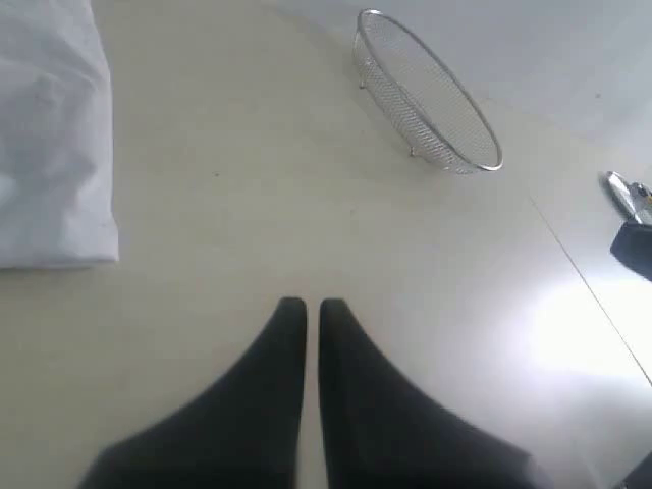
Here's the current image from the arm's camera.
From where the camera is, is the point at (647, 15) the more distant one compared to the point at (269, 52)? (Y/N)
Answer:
Y
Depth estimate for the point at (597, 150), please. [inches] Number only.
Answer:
57.0
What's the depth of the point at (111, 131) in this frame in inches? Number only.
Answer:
14.5
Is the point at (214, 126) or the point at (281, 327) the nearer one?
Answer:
point at (281, 327)
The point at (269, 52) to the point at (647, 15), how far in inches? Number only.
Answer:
35.2
